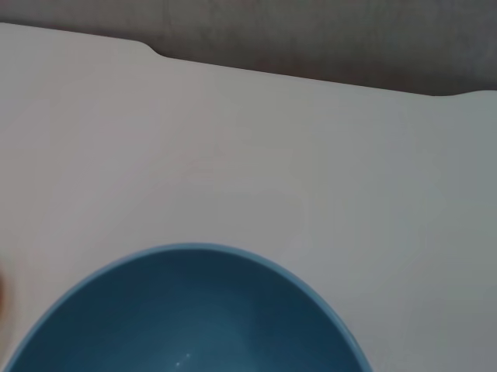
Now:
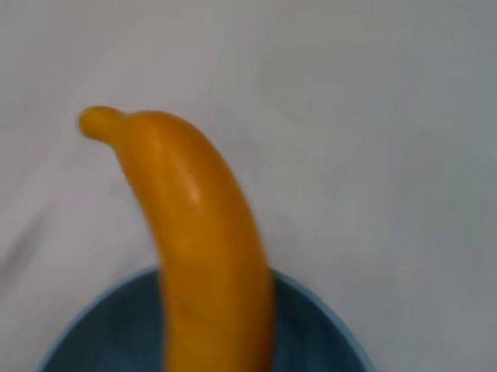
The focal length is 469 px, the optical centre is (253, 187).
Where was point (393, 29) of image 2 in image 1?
[245, 169]
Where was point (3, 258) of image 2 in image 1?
out of view
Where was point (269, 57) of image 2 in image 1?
[150, 183]
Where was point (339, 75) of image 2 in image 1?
[204, 201]
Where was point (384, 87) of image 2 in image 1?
[236, 211]
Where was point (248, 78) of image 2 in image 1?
[130, 198]
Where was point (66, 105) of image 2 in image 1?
out of view
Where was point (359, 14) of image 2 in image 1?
[222, 157]
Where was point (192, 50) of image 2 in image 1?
[84, 173]
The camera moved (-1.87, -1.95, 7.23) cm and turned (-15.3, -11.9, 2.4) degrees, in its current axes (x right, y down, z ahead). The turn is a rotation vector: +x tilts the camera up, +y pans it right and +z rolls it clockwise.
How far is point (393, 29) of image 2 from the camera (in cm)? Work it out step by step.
Same point in image 1: (245, 169)
Lens distortion: small
Corrected for the turn = (245, 169) rotated by (15.3, 11.9, -2.4) degrees = (343, 35)
Shift in x = 343 - 393 = -50 px
Pixels from centre = 343 - 253 = 90 px
Depth = (focal length * move right - pixels from centre * move ahead) / shift = (469 * (-1.87) - 90 * 7.23) / (-50) = (-877.03 - 650.7) / (-50) = -1527.73 / (-50) = 30.6 cm
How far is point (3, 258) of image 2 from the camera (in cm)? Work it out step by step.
Same point in image 1: out of view, so can't triangulate
Depth ≈ 33.8 cm
